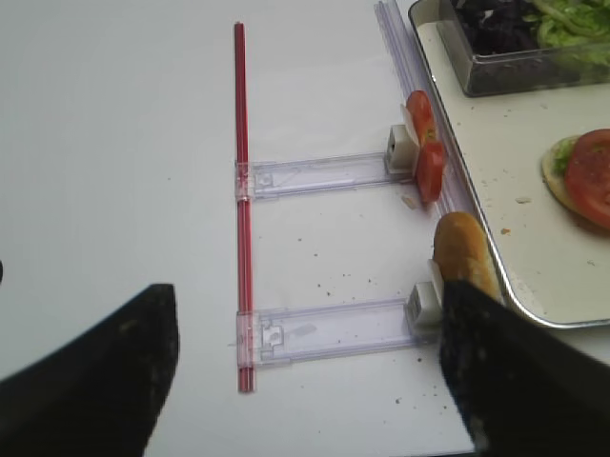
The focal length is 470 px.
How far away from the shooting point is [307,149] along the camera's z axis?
1.399ft

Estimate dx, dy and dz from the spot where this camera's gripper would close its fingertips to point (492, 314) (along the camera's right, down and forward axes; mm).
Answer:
(37, -6, -25)

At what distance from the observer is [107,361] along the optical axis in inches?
3.23

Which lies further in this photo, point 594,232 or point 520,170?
point 520,170

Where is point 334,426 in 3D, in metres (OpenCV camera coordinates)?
(0.018, 0.140, 0.298)

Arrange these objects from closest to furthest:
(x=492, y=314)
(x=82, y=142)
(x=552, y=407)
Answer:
(x=552, y=407), (x=492, y=314), (x=82, y=142)

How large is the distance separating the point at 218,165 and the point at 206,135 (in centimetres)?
4.0

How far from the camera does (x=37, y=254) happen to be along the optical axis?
0.380 metres

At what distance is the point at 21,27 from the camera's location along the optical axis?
554 mm

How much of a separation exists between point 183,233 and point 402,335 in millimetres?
190

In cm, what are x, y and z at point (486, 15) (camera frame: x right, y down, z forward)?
(18.0, -19.0, 46.9)

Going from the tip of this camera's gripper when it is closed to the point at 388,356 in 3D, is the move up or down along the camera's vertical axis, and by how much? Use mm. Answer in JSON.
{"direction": "down", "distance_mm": 75}

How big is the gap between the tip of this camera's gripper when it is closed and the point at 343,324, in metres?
0.222

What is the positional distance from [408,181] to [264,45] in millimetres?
233

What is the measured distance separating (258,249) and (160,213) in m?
0.093

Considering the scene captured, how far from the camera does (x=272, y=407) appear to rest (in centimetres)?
30.6

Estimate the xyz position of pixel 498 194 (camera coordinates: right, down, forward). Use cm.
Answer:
(15.8, -0.9, 38.5)

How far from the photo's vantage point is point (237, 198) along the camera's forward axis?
1.313 ft

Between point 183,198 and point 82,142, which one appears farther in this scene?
point 82,142

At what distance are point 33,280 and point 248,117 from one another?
22.9 cm

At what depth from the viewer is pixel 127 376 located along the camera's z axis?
91 mm

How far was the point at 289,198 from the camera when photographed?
398mm

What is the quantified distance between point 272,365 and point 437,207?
0.182 m

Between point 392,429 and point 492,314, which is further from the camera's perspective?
point 392,429

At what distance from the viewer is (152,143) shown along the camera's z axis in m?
0.440

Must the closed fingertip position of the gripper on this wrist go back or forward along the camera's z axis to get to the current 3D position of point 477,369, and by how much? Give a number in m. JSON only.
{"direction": "back", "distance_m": 0.023}

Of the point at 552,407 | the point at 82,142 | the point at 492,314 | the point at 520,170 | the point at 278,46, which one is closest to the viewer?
the point at 552,407
